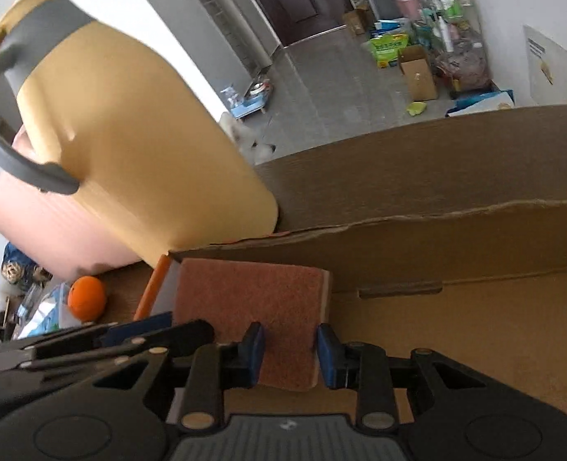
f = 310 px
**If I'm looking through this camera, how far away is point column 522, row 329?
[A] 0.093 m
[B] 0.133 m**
B

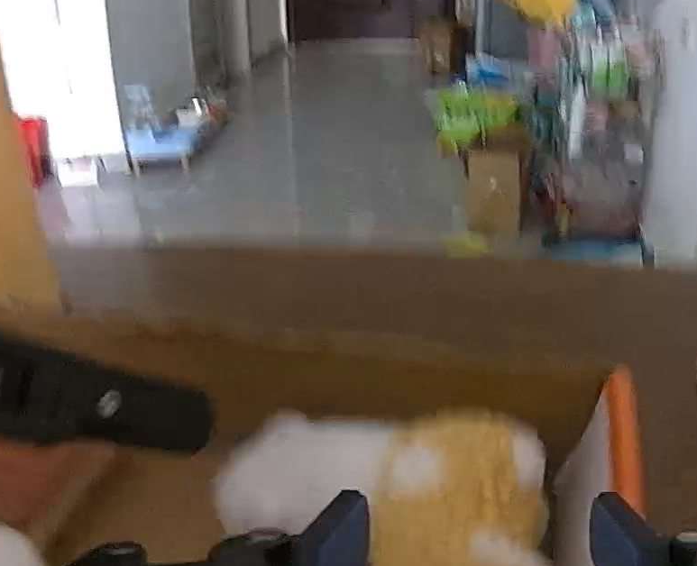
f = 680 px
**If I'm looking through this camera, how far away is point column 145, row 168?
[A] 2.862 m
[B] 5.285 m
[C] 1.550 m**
A

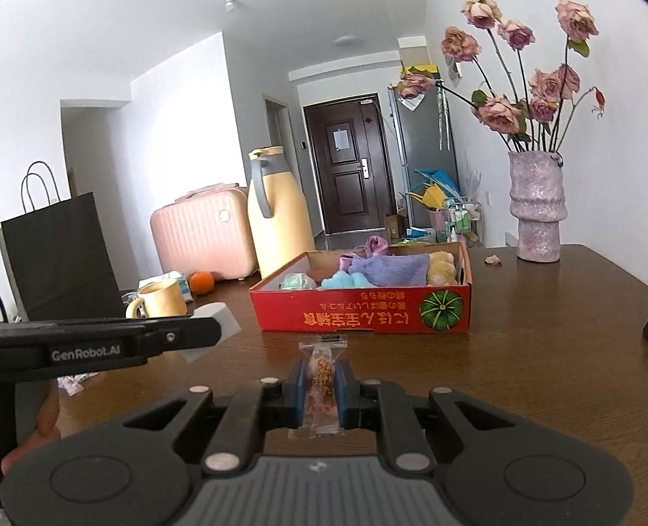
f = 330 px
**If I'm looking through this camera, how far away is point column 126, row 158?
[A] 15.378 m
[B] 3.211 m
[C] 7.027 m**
B

